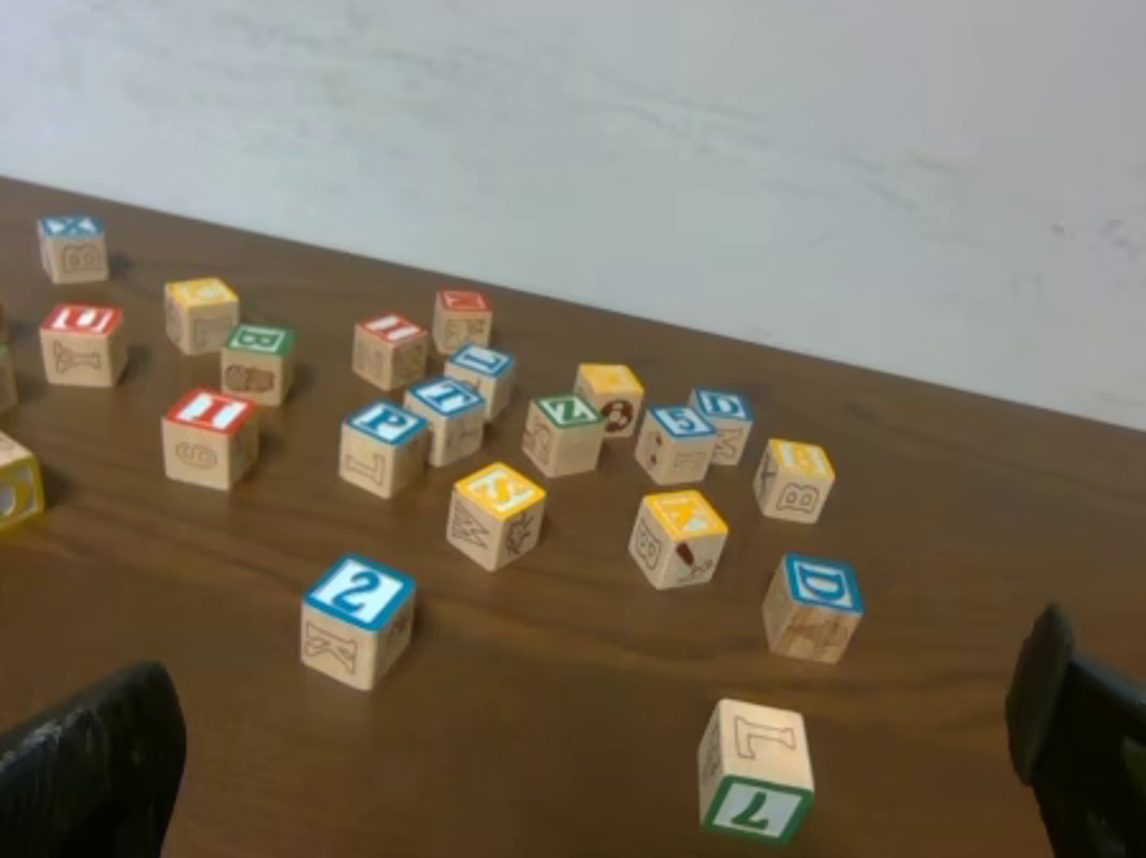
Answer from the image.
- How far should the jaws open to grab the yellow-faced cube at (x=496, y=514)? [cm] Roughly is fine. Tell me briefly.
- Close to 4 cm.
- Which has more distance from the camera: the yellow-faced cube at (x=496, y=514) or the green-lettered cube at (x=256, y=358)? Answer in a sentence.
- The green-lettered cube is further away.
